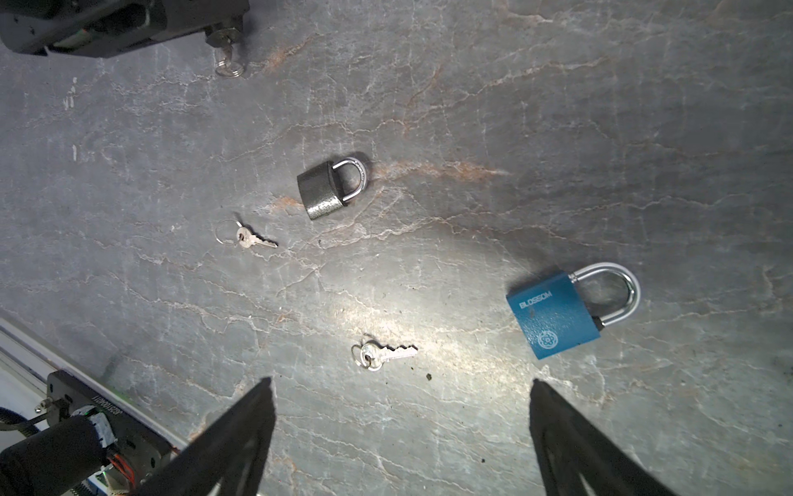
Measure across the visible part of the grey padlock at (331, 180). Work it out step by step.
Actual span ~ 3.0 cm
Opposite edges: (325, 163), (342, 206)
Apparent span = sqrt((342 - 325)**2 + (206 - 163)**2) = 46 px
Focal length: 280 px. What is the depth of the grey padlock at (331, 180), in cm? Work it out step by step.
Distance = focal length * actual span / apparent span = 280 * 3.0 / 46 = 18.3 cm
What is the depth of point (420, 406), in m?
0.195
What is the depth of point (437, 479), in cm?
19.6
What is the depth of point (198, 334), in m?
0.260
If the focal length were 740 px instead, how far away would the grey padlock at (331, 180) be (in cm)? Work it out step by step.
Distance = focal length * actual span / apparent span = 740 * 3.0 / 46 = 48.3 cm
